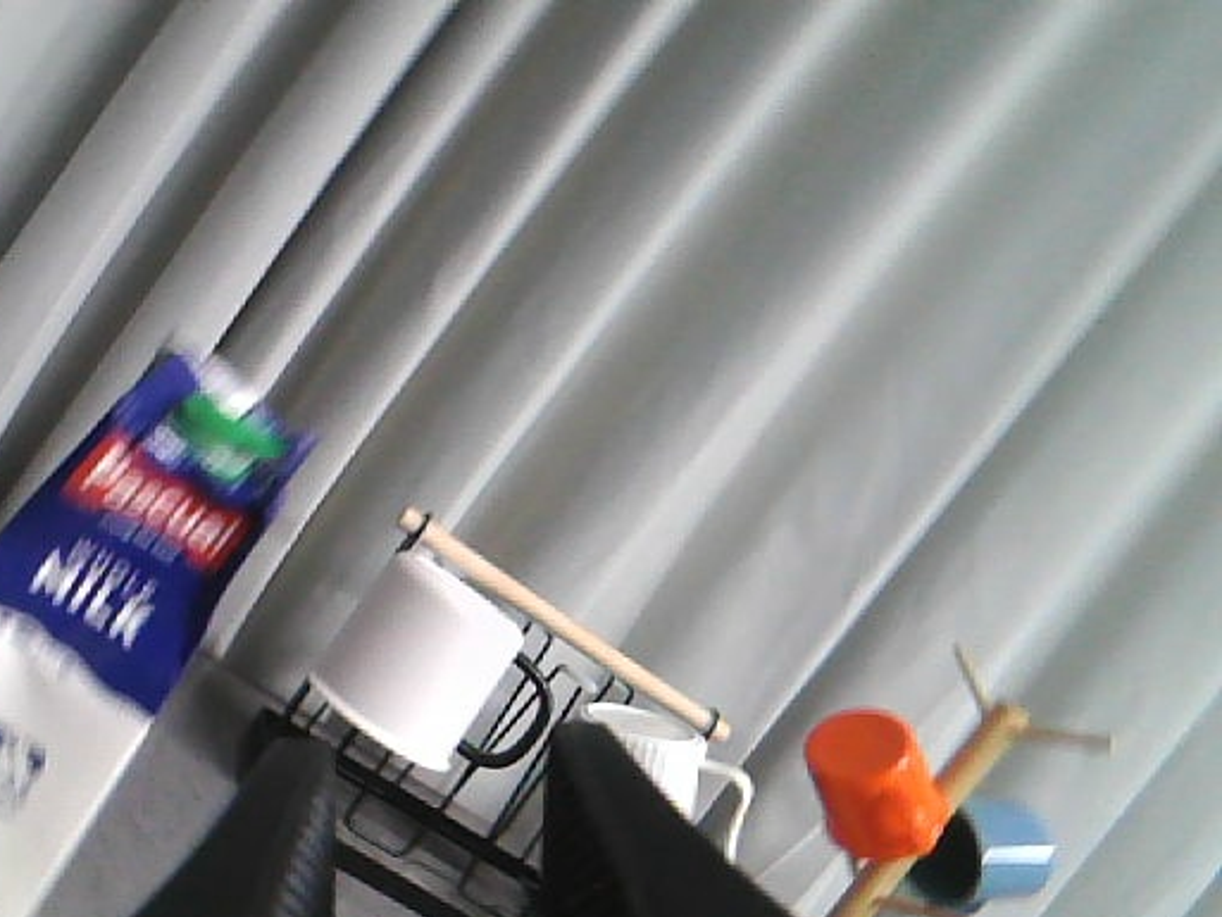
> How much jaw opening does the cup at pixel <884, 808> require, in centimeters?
7 cm
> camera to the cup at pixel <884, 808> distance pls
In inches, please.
28 in
